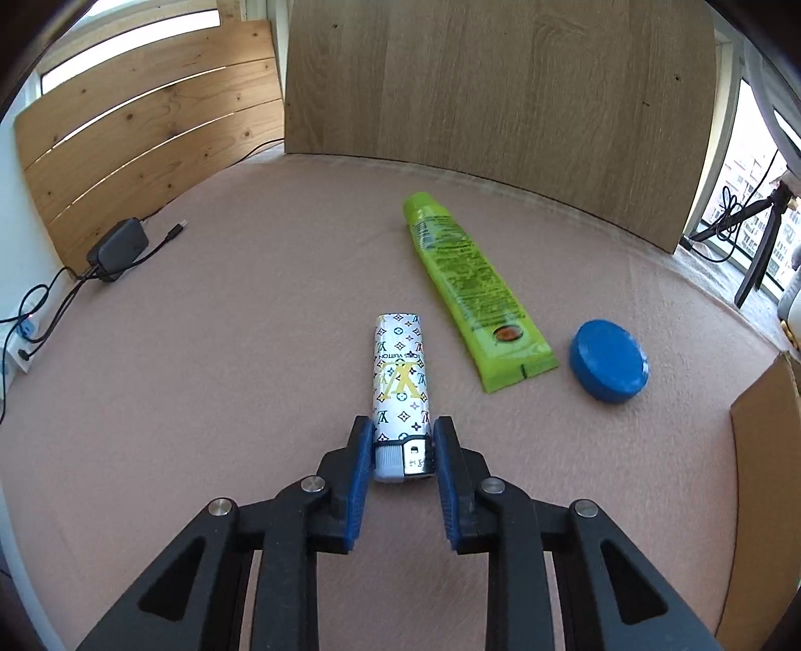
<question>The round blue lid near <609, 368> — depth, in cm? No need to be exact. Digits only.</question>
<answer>13</answer>
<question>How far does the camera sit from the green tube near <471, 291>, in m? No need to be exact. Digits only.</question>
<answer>0.16</answer>
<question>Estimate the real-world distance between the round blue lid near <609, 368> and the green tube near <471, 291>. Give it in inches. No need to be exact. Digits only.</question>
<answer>3</answer>
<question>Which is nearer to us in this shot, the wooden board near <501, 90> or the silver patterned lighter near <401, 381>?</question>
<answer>silver patterned lighter</answer>
